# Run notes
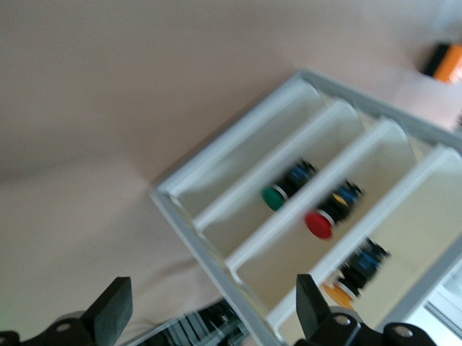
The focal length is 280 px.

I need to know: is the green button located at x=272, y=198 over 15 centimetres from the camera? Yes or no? Yes
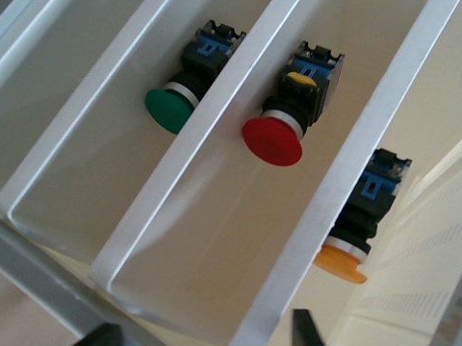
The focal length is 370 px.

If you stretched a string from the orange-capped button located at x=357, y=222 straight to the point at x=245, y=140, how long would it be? Around 7.7 centimetres.
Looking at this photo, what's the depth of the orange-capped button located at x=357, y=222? About 19.8 centimetres from the camera.
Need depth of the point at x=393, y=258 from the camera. That's 29.8 centimetres.
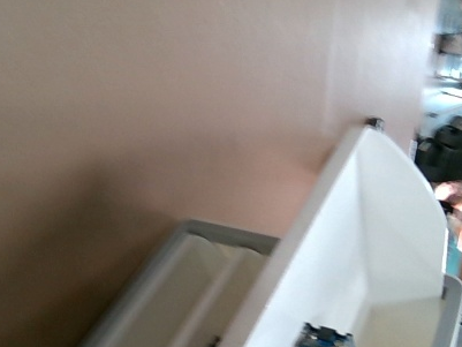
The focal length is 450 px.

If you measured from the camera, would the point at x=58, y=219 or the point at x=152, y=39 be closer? The point at x=58, y=219 is closest.
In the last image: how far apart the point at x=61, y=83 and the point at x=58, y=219 approx 11.0 centimetres
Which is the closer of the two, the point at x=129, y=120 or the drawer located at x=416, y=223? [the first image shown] The point at x=129, y=120 is closer to the camera.
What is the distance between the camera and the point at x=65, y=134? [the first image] The depth is 27.1 centimetres.
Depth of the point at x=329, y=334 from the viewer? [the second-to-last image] That's 35.3 centimetres.
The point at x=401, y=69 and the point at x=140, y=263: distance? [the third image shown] Looks like 98.8 centimetres.
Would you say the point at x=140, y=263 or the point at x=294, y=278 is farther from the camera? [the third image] The farther one is the point at x=140, y=263.
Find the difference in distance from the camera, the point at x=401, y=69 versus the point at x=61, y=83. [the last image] Roughly 85.4 centimetres.
